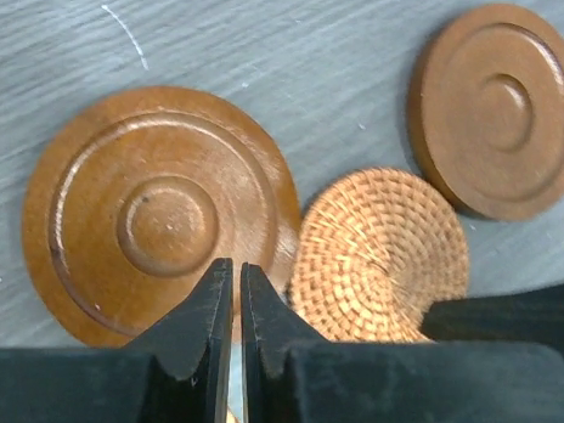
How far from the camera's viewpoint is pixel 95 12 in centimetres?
17.9

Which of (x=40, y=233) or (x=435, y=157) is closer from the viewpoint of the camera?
(x=40, y=233)

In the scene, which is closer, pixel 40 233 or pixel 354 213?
pixel 40 233

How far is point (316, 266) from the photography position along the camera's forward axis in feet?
0.70

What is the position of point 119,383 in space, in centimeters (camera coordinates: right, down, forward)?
(-1.2, 1.3, 3.5)

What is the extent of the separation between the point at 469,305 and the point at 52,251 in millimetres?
165

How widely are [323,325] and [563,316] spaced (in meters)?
0.09

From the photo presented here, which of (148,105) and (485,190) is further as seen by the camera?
(485,190)

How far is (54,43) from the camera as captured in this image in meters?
0.17

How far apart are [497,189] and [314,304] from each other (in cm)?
11.2

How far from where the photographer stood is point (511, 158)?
25.2 centimetres

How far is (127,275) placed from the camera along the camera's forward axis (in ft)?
0.58

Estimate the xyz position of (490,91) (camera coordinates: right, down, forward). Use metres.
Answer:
(0.105, -0.060, 0.249)

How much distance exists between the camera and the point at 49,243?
165 mm

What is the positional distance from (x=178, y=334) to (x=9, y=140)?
12.6cm

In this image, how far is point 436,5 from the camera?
0.24 metres

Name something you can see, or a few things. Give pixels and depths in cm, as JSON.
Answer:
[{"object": "wooden coaster", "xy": [162, 213], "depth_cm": 18.5}, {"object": "woven coaster", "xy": [377, 255], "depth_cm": 22.5}]

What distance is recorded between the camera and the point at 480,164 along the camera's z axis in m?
0.24
